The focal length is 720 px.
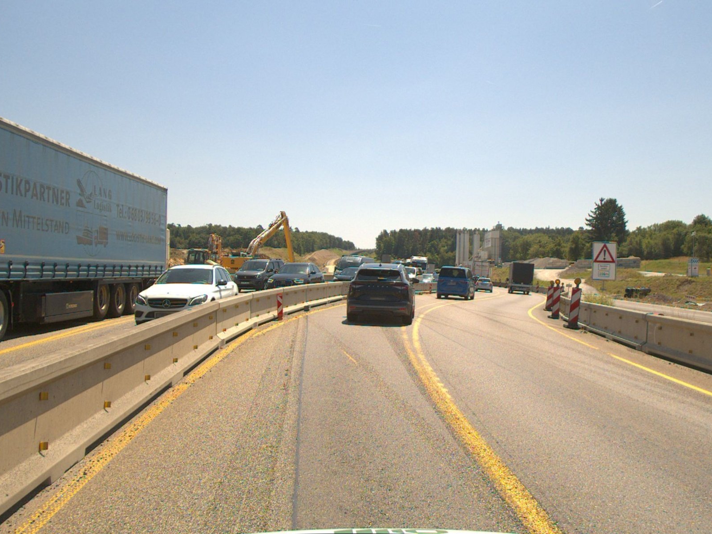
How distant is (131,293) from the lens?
70.4 feet

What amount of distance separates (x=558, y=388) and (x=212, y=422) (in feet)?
16.0

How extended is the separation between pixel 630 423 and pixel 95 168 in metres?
14.6

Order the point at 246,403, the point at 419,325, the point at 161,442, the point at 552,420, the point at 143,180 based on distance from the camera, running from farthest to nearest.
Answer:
1. the point at 143,180
2. the point at 419,325
3. the point at 246,403
4. the point at 552,420
5. the point at 161,442

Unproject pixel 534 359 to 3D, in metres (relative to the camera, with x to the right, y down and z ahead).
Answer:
(3.19, 1.57, 12.87)

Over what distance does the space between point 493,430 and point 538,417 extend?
106cm

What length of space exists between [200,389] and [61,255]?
8.79 meters

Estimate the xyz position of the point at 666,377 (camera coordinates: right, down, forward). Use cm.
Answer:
(487, 165, 1131)

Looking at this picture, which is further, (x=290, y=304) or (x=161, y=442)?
(x=290, y=304)

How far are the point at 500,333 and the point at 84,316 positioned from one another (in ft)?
34.0

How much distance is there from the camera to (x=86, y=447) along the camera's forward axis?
5501 millimetres

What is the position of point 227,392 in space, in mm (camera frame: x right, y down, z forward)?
(-1522, 1408, 8481)

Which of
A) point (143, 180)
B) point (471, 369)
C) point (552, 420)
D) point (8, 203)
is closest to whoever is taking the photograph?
point (552, 420)

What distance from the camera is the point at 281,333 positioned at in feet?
52.4

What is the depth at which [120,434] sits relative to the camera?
20.9 feet

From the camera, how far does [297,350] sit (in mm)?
12608

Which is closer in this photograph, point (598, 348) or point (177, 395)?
point (177, 395)

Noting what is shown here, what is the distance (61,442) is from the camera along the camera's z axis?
5.18m

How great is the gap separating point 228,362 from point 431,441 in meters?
5.48

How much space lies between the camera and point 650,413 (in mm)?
8043

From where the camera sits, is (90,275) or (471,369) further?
(90,275)

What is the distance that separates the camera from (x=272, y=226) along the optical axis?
255 feet

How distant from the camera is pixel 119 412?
6.61m
